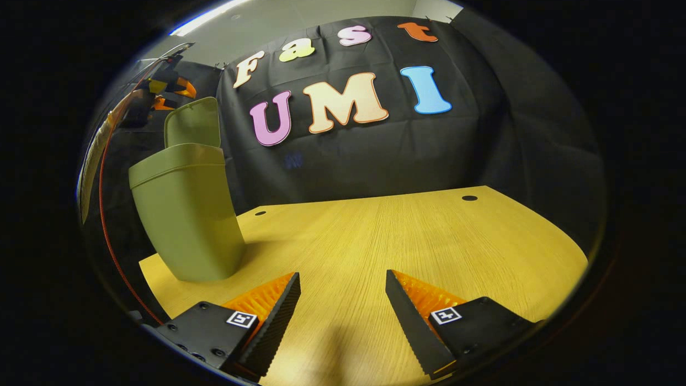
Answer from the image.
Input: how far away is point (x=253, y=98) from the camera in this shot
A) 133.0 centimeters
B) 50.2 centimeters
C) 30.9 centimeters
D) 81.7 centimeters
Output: D
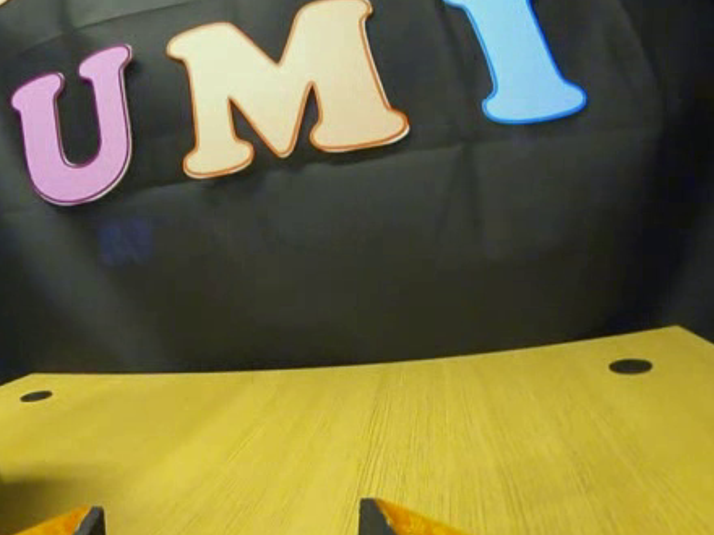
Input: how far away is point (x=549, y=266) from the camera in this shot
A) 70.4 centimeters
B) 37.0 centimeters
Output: A
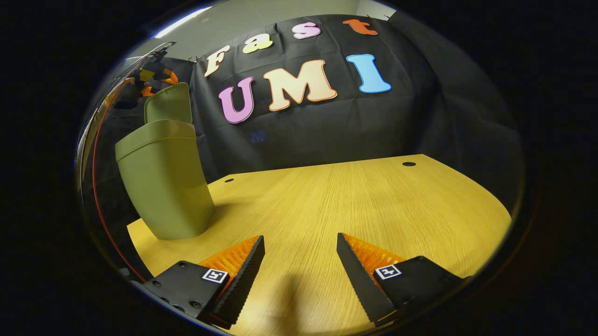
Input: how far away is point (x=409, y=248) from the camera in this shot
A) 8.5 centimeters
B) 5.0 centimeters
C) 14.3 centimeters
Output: C
